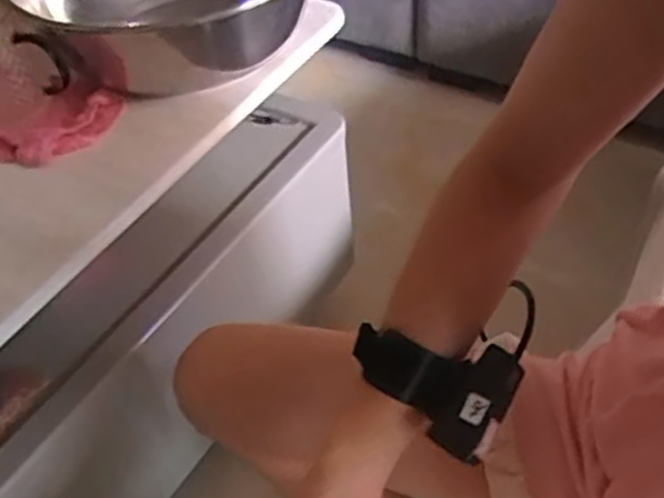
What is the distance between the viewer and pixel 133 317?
0.684 metres

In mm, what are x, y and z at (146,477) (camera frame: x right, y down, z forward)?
(-210, 260, 761)

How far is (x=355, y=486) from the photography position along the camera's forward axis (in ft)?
1.359

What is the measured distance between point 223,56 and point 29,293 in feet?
0.887

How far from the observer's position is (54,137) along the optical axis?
64.0cm

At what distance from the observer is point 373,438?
1.352 ft

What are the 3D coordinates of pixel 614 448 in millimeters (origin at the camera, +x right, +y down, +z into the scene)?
(179, 127, 422)

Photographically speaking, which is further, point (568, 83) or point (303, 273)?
point (303, 273)

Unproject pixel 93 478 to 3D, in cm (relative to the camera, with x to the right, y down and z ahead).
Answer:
(-24.1, 23.3, 67.8)

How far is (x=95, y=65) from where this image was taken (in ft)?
2.254

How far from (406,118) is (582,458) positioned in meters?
1.098

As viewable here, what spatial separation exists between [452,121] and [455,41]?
15.2 centimetres

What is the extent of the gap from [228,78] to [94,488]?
0.422 metres

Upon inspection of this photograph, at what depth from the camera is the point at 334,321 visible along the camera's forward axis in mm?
1344

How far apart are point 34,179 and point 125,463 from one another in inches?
12.02

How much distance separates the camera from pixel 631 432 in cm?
41.8

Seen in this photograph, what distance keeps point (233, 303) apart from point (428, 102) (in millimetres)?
852

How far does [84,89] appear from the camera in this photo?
705mm

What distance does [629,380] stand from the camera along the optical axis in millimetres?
454

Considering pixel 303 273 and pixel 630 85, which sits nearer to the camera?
pixel 630 85
